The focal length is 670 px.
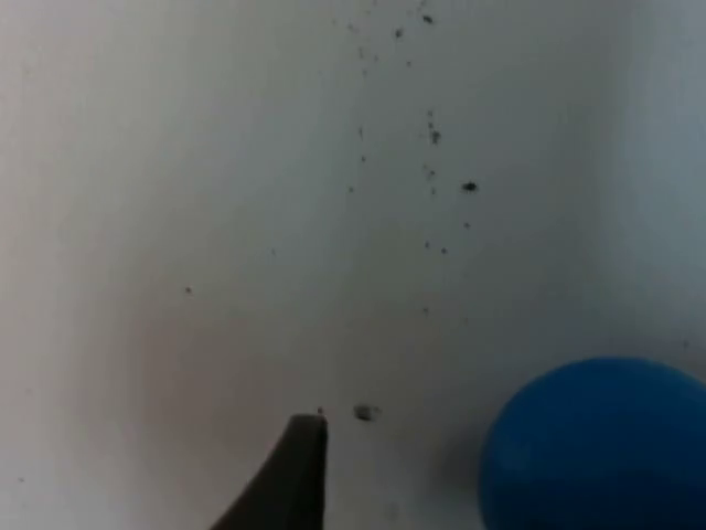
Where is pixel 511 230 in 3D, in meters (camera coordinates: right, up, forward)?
(0.029, 0.010, 0.122)

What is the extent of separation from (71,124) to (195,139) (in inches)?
0.93

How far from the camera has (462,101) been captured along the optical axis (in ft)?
0.386

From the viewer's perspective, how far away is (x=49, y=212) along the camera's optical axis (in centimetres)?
12.9

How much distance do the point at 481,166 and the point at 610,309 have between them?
35 millimetres

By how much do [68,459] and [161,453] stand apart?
0.059 ft

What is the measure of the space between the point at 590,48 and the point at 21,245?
11.0cm

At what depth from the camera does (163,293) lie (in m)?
0.129

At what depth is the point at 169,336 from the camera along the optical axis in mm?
130

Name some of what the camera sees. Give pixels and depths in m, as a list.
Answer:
- ball [600, 448]: 0.104 m

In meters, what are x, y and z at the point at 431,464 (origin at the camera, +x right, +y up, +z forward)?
(0.015, -0.035, 0.130)

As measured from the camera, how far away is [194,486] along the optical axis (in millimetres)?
131

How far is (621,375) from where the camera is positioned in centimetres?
10.7

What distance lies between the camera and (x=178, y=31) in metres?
0.120

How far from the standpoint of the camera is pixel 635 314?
0.122m
